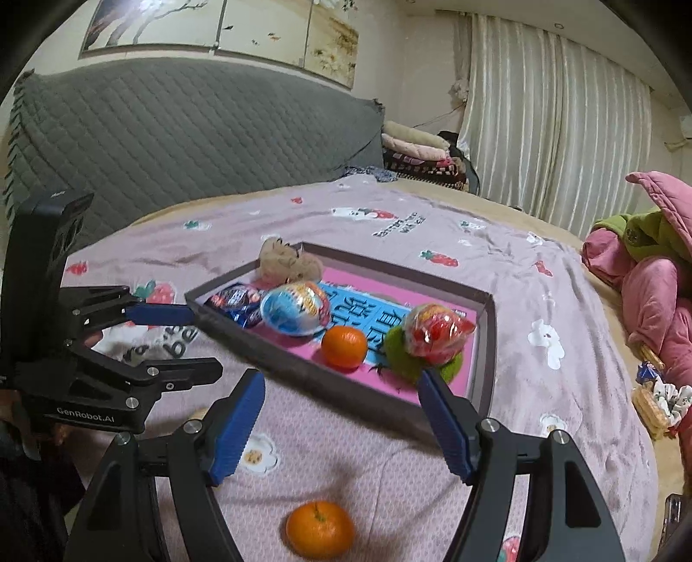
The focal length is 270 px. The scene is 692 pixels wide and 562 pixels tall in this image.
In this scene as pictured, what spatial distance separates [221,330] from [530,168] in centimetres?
285.3

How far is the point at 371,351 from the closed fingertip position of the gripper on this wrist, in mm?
122

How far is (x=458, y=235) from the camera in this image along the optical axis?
0.612 metres

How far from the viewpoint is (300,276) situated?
1.050 ft

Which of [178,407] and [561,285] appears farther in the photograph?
[561,285]

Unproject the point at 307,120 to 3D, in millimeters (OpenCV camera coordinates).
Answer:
(-171, -870, 1043)

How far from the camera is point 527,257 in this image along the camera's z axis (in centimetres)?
54.1

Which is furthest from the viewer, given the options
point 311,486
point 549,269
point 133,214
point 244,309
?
point 133,214

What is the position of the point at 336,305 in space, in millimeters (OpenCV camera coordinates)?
(-8, 3, 314)

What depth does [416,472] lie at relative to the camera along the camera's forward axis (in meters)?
0.149

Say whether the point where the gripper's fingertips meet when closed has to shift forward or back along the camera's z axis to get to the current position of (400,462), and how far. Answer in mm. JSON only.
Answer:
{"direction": "forward", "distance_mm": 27}

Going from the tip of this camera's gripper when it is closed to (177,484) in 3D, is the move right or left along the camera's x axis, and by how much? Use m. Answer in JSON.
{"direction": "left", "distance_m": 0.045}

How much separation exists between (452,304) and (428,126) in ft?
8.896

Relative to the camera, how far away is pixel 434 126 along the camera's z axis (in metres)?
2.178

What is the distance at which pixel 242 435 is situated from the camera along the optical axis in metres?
0.084

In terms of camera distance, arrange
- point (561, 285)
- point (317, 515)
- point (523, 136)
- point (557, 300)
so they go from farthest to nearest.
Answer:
1. point (523, 136)
2. point (561, 285)
3. point (557, 300)
4. point (317, 515)

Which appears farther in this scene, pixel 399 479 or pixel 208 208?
pixel 208 208

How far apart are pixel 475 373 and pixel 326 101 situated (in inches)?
57.29

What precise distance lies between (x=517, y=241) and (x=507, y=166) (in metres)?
2.124

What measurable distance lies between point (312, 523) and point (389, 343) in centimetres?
16.1

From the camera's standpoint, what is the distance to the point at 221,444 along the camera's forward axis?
6.7 centimetres

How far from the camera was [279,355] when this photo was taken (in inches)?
7.87

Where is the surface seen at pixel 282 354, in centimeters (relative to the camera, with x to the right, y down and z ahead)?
(-4.7, 4.0, 19.8)

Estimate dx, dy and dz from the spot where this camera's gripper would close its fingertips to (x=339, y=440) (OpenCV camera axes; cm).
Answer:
(-0.4, 6.1, 4.0)

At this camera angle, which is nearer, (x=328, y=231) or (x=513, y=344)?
(x=513, y=344)

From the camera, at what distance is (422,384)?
0.110 metres

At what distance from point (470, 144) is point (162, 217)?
267.1 centimetres
